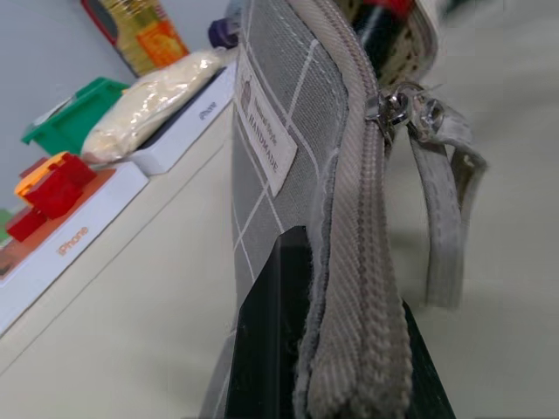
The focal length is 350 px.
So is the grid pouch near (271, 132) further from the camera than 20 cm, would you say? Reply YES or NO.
NO
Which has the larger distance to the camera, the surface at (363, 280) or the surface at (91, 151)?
the surface at (91, 151)
